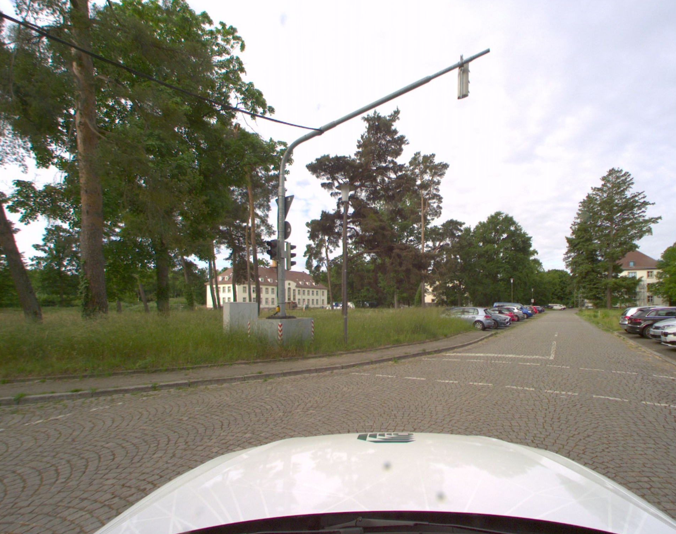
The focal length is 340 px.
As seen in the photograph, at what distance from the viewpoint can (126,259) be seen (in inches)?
842

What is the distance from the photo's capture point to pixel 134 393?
270 inches

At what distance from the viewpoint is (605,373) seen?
6.84 meters

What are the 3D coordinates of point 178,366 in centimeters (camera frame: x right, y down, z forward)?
(-376, 240, 858)

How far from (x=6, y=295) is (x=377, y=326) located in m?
97.7

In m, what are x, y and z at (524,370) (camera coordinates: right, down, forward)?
(4.34, 2.34, 7.26)

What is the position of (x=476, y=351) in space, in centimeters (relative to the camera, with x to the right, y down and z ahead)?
(477, 285, 1103)

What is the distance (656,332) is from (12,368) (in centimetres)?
1986

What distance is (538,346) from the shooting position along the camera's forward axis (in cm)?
1143

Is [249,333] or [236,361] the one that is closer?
[236,361]

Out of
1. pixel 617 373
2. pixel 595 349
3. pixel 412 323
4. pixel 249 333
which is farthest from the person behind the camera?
pixel 412 323

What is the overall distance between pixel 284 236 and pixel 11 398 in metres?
6.96

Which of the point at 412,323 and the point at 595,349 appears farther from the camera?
the point at 412,323

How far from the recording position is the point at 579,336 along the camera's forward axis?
15.2m

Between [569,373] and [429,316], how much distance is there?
855cm

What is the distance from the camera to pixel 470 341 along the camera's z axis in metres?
13.7

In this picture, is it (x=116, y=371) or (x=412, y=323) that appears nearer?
(x=116, y=371)

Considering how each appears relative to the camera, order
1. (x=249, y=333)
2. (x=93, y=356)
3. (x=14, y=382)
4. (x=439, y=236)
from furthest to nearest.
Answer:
1. (x=439, y=236)
2. (x=249, y=333)
3. (x=93, y=356)
4. (x=14, y=382)

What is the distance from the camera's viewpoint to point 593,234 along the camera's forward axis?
6775 cm

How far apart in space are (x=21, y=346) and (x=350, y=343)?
26.3 feet

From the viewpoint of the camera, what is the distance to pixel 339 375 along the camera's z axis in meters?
7.72

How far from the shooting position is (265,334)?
9.86 metres

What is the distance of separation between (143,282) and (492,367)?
20808 mm
